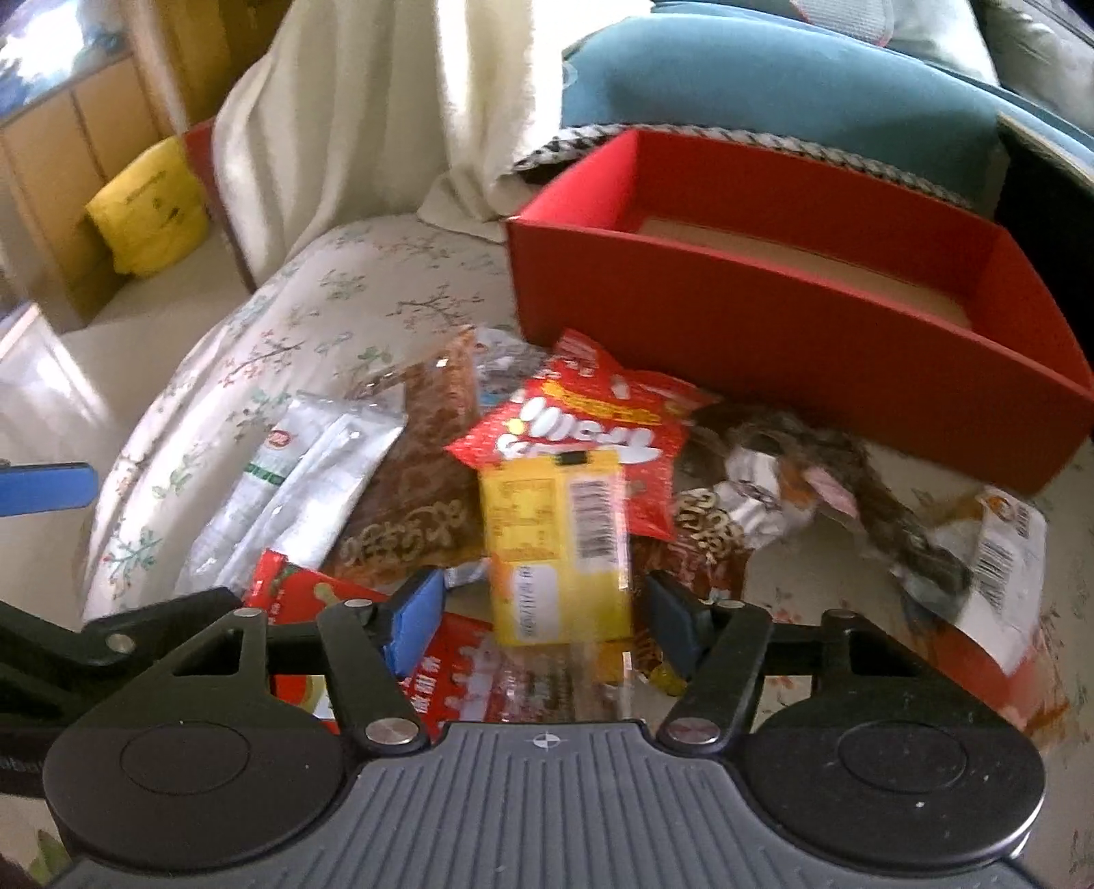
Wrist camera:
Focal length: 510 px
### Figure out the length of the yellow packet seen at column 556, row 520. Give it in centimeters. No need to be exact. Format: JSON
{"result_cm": 6}

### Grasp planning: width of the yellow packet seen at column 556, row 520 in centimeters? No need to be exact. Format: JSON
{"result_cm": 4}

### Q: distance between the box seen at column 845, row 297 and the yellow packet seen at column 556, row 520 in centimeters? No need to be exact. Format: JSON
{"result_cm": 13}

